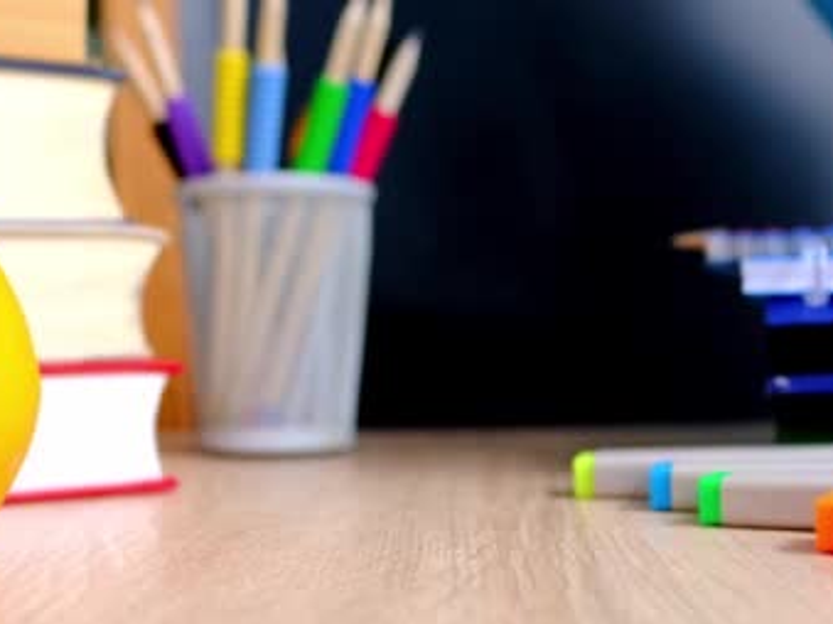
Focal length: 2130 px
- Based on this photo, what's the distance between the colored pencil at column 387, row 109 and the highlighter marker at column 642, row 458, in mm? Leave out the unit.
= 219
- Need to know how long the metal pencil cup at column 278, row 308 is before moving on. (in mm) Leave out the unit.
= 95
